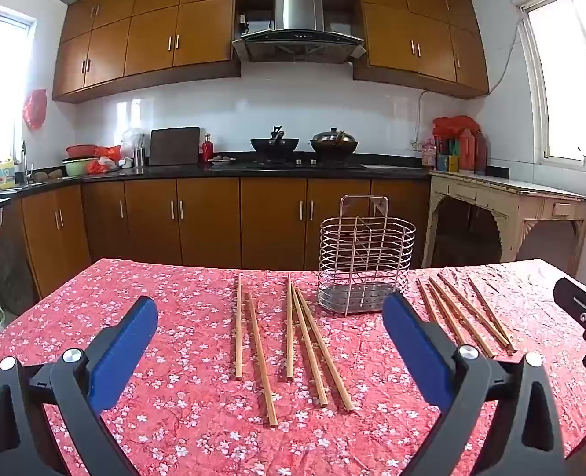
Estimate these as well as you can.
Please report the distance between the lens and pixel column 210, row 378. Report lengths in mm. 260 mm.
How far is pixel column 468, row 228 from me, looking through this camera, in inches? 64 in.
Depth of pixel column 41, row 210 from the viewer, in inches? 41 in.
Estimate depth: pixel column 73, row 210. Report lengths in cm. 135 cm.
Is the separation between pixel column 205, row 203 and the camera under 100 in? Yes.
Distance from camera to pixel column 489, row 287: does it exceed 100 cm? No.
